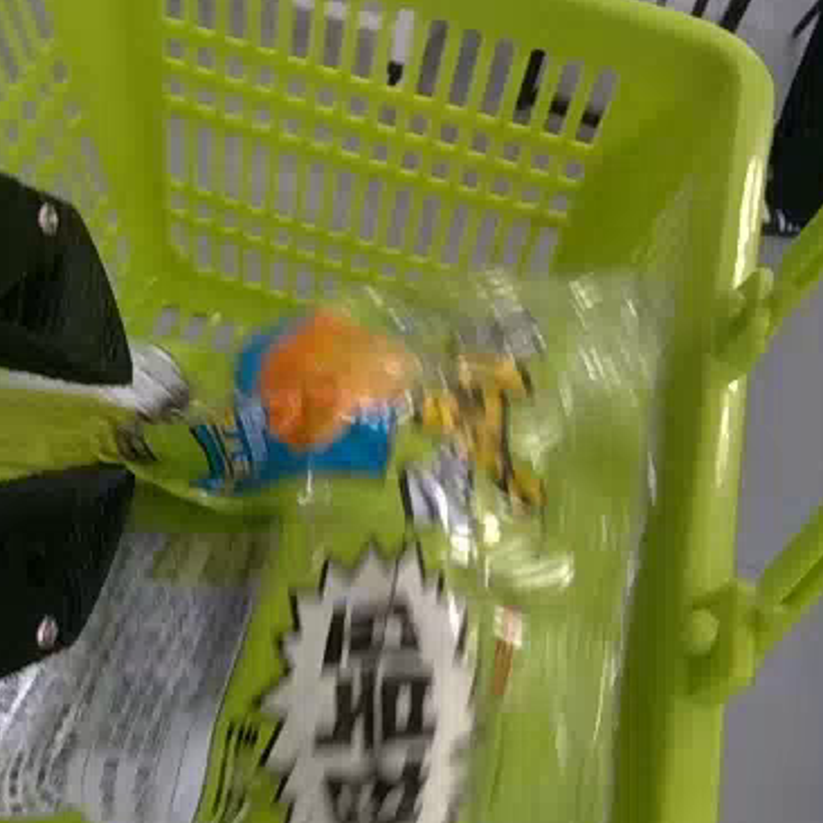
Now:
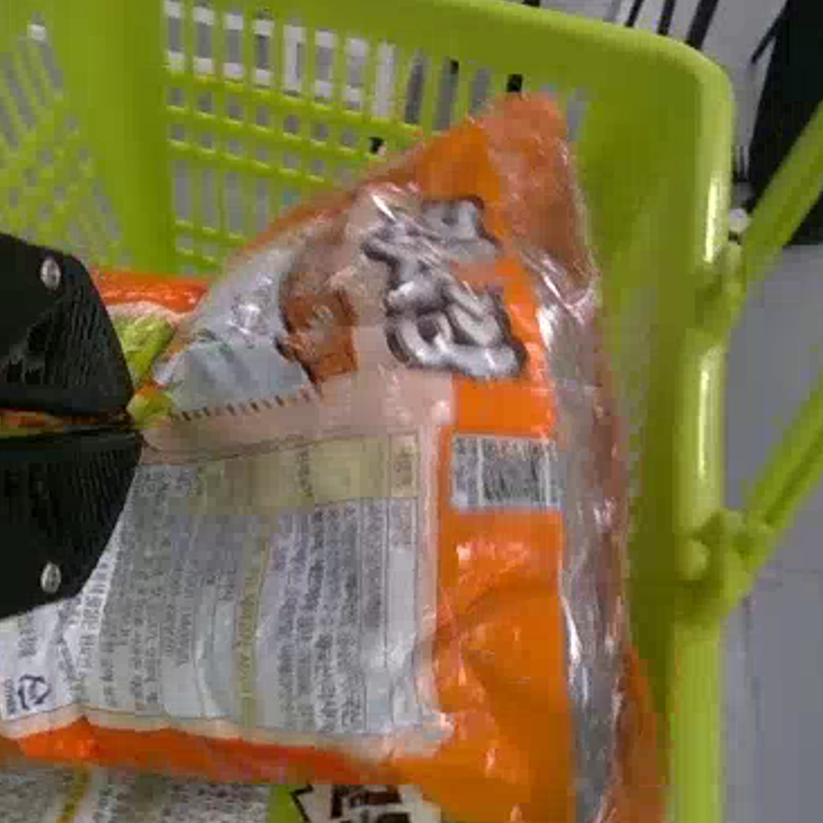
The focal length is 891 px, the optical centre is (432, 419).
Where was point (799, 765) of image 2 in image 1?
[729, 766]
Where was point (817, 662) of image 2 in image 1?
[762, 666]
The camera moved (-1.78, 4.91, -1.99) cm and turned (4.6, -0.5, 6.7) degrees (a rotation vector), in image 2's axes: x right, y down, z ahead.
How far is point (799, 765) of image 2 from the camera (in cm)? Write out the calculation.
Same point in image 1: (729, 766)
Lens distortion: small
Without the rotation = (729, 766) rotated by (-4.6, 0.5, -6.7) degrees = (792, 813)
Disparity in y = 813 - 765 = 48 px
Pixels from centre = 813 - 419 = 394 px
Depth = (focal length * move down - pixels from centre * move ahead) / disparity = (891 * 4.91 - 394 * (-1.99)) / 48 = (4374.81 - (-784.06)) / 48 = 5158.87 / 48 = 107.5 cm
